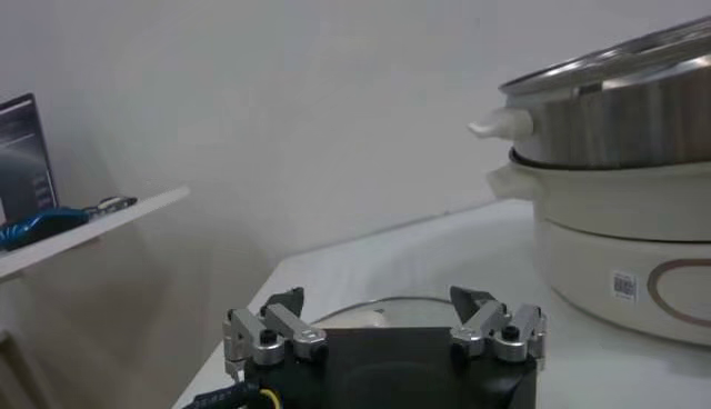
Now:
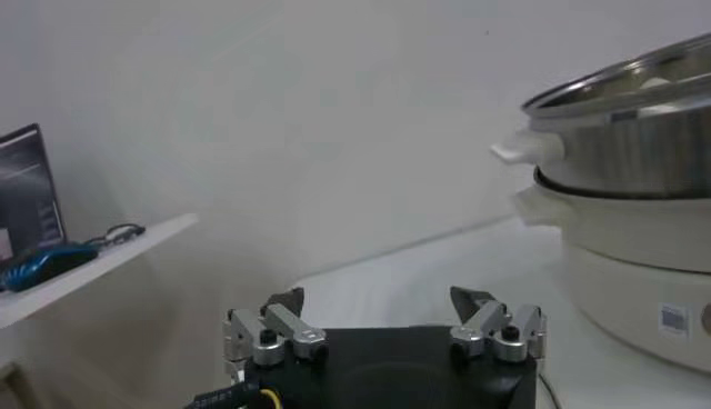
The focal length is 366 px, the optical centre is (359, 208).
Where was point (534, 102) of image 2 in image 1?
[513, 84]
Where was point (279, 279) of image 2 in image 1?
[267, 255]
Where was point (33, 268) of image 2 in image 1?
[25, 228]
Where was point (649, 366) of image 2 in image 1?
[603, 331]
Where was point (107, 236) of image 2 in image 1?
[99, 205]
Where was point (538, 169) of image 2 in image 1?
[513, 148]
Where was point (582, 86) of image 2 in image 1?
[562, 70]
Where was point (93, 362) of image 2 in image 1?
[84, 333]
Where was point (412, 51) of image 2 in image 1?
[404, 35]
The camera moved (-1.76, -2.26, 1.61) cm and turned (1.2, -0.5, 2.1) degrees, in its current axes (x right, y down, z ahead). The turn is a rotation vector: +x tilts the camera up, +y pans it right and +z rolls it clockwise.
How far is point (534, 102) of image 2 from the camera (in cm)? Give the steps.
Same point in image 1: (513, 84)
Lens distortion: small
Corrected for the turn = (513, 84) rotated by (-1.2, 0.5, -2.1) degrees = (511, 86)
Shift in x = 511 - 534 = -23 px
Pixels from centre = 511 - 359 = 152 px
Depth = (focal length · move right - pixels from centre · move ahead) / shift = (366 · (-1.76) - 152 · 1.61) / (-23) = (-644.16 - 244.72) / (-23) = -888.88 / (-23) = 38.6 cm
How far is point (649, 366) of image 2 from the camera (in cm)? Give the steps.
Same point in image 1: (603, 331)
Lens distortion: small
Corrected for the turn = (603, 331) rotated by (-1.2, 0.5, -2.1) degrees = (614, 331)
Shift in x = 614 - 649 = -35 px
Pixels from centre = 614 - 359 = 255 px
Depth = (focal length · move right - pixels from centre · move ahead) / shift = (366 · (-1.76) - 255 · 1.61) / (-35) = (-644.16 - 410.55) / (-35) = -1054.71 / (-35) = 30.1 cm
